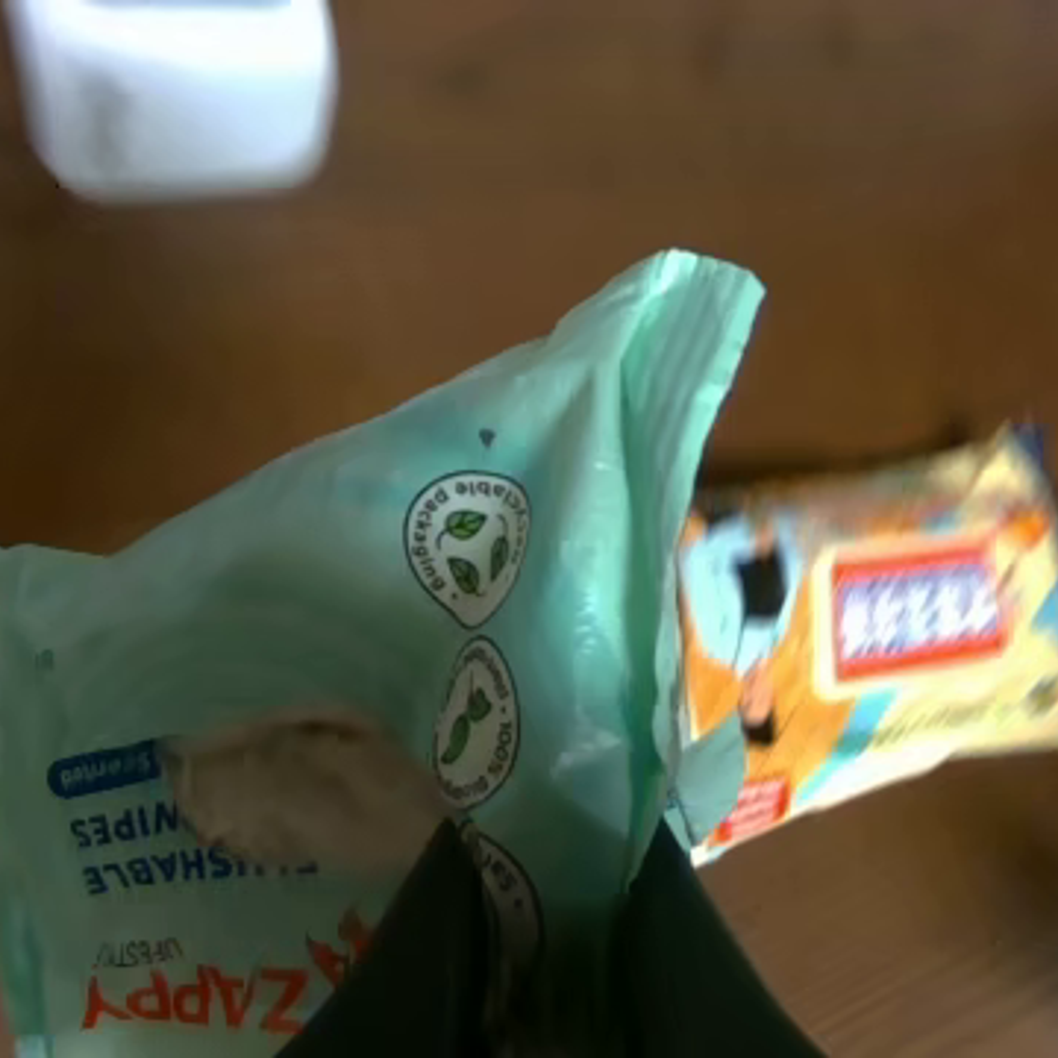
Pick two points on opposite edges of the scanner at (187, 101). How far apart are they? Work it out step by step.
True size ≈ 8.8 cm
Endpoints: (24, 101), (333, 101)
Size in pixels = 333 − 24 = 309 px
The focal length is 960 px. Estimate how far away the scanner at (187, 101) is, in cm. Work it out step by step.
Distance = focal length × true size ÷ size in pixels = 960 × 8.8 ÷ 309 = 27.3 cm
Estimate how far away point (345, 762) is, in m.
0.111
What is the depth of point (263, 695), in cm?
11.2
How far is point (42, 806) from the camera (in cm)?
12.8
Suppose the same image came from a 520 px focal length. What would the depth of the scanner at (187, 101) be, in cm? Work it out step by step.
Distance = focal length × true size ÷ size in pixels = 520 × 8.8 ÷ 309 = 14.8 cm
